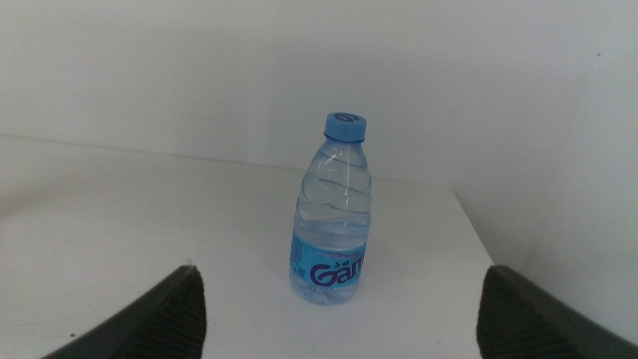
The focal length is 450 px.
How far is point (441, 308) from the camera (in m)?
0.413
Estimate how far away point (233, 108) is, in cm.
61.2
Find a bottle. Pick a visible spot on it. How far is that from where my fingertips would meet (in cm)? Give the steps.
Where the fingertips would meet: at (340, 303), depth ~ 11.9 cm
Bottle: at (331, 229), depth ~ 35.8 cm
Ahead = object depth - fingertip depth = 35.8 - 11.9 = 23.9 cm
Right of the fingertips ~ 0.8 cm
Down from the fingertips ~ 0.6 cm
Total distance = sqrt(ahead**2 + right**2 + down**2) = sqrt(23.9**2 + 0.8**2 + 0.6**2) = 23.9 cm
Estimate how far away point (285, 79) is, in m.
0.594
